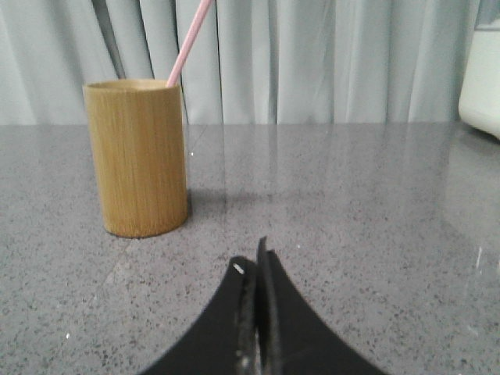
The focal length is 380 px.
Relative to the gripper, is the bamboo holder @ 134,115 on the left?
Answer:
yes
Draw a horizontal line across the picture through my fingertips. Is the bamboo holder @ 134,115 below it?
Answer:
no
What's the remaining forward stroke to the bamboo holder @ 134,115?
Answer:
21.2 cm
